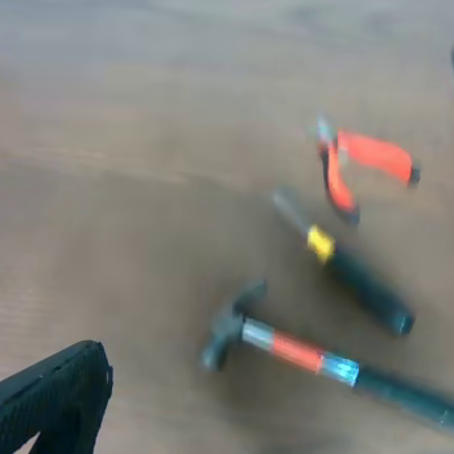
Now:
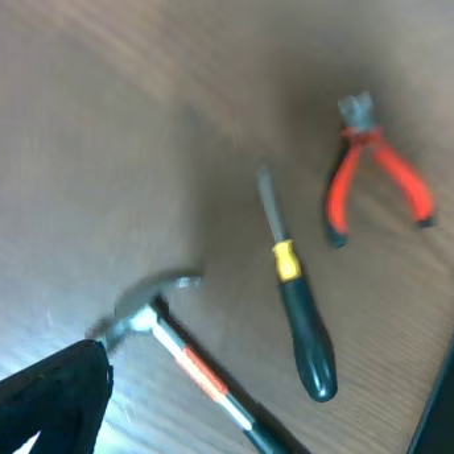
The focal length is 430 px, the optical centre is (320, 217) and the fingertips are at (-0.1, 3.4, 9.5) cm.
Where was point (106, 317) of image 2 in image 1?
[203, 338]
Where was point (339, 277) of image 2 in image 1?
[370, 244]
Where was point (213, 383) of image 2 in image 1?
[308, 353]
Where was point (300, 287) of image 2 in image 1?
[341, 258]
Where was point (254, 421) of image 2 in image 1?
[357, 372]
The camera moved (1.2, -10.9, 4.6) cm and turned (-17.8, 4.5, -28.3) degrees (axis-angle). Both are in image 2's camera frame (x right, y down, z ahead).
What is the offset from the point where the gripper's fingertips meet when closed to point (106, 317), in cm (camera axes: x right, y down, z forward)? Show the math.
Same point in image 1: (203, 338)
Lens distortion: small
With the camera's turn undone = (203, 338) rotated by (17.8, -4.5, 28.3) degrees = (157, 130)
Parallax in y = 130 − 317 = -187 px
Pixels from centre = 130 − 217 = -87 px
Depth = (focal length × move down − pixels from centre × move ahead) / parallax = (430 × (-10.9) − (-87) × 4.6) / (-187) = (-4687 − (-400.2)) / (-187) = -4286.8 / (-187) = 22.9 cm
Right of the camera = (x − centre x) × depth / focal length = (106 − 320) × 22.9 / 430 = -11.4 cm
Down from the camera = (y − centre y) × depth / focal length = (317 − 217) × 22.9 / 430 = 5.3 cm
Offset = (right, down, depth) − fingertips = (-11.4, 5.3, 22.9) − (-0.1, 3.4, 9.5) = (-11.3, 1.9, 13.4) cm
Between the fingers? no
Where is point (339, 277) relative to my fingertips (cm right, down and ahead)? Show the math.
Same point in image 1: (370, 244)
Lens distortion: small
With the camera's turn undone = (370, 244) rotated by (17.8, -4.5, 28.3) degrees = (352, 127)
Parallax in y = 127 − 277 = -150 px
Pixels from centre = 127 − 217 = -90 px
Depth = (focal length × move down − pixels from centre × move ahead) / parallax = (430 × (-10.9) − (-90) × 4.6) / (-150) = (-4687 − (-414)) / (-150) = -4273 / (-150) = 28.5 cm
Right of the camera = (x − centre x) × depth / focal length = (339 − 320) × 28.5 / 430 = 1.3 cm
Down from the camera = (y − centre y) × depth / focal length = (277 − 217) × 28.5 / 430 = 4.0 cm
Offset = (right, down, depth) − fingertips = (1.3, 4.0, 28.5) − (-0.1, 3.4, 9.5) = (1.4, 0.6, 19.0) cm
Between the fingers? no
